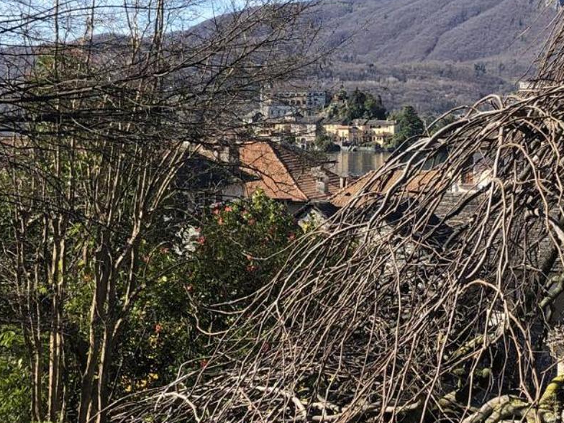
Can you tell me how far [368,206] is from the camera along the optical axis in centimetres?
411

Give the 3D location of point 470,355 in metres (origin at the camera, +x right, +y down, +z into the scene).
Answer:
(0.72, 0.54, 3.83)

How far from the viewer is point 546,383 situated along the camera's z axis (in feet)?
11.8

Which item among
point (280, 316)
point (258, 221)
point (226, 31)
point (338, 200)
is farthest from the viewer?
point (258, 221)

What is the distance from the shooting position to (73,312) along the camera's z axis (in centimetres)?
1033

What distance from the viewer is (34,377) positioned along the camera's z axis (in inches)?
395

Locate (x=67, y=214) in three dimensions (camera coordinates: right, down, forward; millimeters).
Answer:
(-1346, 5, 6502)

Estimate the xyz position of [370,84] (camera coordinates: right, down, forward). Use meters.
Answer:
(6.29, -8.98, 70.23)

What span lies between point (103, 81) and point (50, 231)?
4601 mm

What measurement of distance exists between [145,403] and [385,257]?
101 inches

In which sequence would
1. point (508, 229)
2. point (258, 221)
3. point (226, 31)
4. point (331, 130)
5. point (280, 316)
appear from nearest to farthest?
point (508, 229), point (280, 316), point (226, 31), point (258, 221), point (331, 130)

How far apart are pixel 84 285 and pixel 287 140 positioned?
2.59 metres

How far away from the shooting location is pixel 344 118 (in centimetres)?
2267

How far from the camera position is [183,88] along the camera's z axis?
6.52 meters

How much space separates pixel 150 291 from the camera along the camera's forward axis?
10448mm

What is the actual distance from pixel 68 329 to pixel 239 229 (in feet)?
6.72

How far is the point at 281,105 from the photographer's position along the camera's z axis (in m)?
10.9

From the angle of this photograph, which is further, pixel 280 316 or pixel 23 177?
pixel 23 177

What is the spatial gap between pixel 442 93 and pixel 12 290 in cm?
6674

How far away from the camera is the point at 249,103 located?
9537 millimetres

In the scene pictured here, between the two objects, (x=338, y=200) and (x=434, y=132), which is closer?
(x=434, y=132)

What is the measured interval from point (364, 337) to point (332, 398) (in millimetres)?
290

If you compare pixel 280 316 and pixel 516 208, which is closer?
pixel 516 208
